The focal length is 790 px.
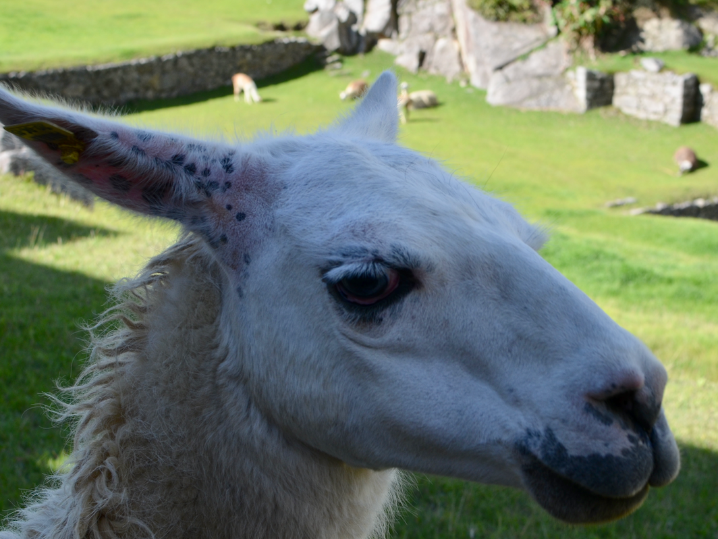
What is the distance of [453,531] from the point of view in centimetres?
417

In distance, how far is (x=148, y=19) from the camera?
1114 inches

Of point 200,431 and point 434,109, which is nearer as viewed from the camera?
point 200,431

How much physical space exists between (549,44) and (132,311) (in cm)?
2762

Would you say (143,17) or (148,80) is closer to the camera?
(148,80)

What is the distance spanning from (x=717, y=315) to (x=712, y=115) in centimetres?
1693

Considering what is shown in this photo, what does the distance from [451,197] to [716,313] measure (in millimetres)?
9704

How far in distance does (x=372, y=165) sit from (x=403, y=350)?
47cm

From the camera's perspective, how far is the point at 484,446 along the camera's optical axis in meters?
1.69

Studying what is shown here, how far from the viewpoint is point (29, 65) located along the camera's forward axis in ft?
64.6

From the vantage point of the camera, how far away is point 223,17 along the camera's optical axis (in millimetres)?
29469

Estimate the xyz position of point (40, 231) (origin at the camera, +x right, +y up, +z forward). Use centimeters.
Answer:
(-356, 42, 876)

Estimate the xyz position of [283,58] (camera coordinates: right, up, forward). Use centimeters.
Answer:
(-258, 722, 2705)

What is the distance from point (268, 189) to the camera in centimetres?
197

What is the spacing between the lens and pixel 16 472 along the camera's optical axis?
167 inches

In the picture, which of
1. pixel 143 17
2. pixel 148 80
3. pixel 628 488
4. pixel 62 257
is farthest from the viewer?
pixel 143 17

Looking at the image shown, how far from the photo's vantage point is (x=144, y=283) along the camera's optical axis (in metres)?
2.16

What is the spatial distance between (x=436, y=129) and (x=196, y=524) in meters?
21.0

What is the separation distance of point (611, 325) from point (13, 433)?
3.95 m

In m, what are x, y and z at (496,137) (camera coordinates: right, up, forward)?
(3.87, 3.72, 22.31)

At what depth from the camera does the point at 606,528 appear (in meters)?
4.35

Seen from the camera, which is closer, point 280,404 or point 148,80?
point 280,404

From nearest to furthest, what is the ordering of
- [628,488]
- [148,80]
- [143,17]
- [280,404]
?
1. [628,488]
2. [280,404]
3. [148,80]
4. [143,17]
